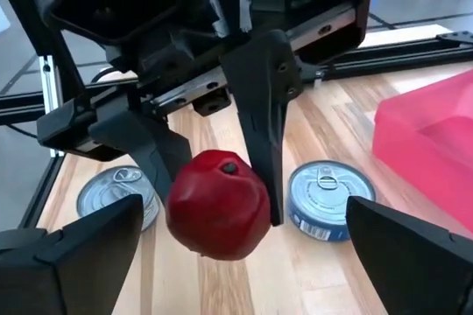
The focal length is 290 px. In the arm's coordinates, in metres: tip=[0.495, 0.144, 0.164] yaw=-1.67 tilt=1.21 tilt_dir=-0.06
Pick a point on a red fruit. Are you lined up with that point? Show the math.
Red fruit: pixel (218, 215)
Where the gripper would land if lowered straight down: (246, 206)
Offset right in the picture ≈ -0.009 m
Offset up in the picture ≈ -0.007 m
Picture right, in the arm's axes = (cos(yaw), sin(yaw)) = (cos(-1.67), sin(-1.67)) = (-0.099, -0.995)
Picture up, in the arm's axes = (-sin(yaw), cos(yaw)) = (0.995, -0.099)
Move = offset right × picture right + offset up × picture up = -0.009 × (-0.099, -0.995) + (-0.007) × (0.995, -0.099) = (-0.006, 0.010) m
New position = tip + move = (0.495, 0.144) + (-0.006, 0.010) = (0.489, 0.154) m
Distance to move = √((-0.006)² + 0.010²) = 0.012 m
Lined up (within 0.02 m)? 0.012 < 0.02, so yes
